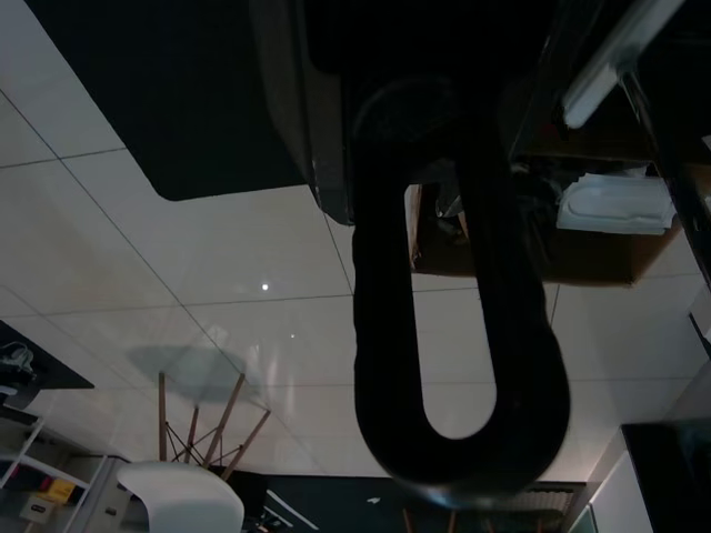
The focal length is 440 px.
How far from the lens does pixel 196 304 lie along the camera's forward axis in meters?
1.28

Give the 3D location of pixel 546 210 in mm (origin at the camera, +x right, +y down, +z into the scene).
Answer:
(337, -110, 804)

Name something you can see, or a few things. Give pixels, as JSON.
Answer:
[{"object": "dark looped handle", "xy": [454, 333]}]

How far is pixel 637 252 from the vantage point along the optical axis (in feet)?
2.90

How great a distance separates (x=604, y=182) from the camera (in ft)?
2.46

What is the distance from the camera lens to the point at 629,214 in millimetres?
784

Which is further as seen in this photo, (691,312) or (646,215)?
(691,312)

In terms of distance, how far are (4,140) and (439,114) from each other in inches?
44.88

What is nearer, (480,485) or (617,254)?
(480,485)

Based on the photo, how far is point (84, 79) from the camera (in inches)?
30.97

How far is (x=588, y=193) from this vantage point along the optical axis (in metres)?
0.77

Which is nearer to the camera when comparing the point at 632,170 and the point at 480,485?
the point at 480,485

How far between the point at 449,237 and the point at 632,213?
326 millimetres

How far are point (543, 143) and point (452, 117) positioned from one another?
68.4cm

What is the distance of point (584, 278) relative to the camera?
88.9 centimetres

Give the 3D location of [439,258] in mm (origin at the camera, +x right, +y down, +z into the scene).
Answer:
(160, -26, 896)

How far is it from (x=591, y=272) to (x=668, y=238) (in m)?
0.14

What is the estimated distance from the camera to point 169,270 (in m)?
1.17
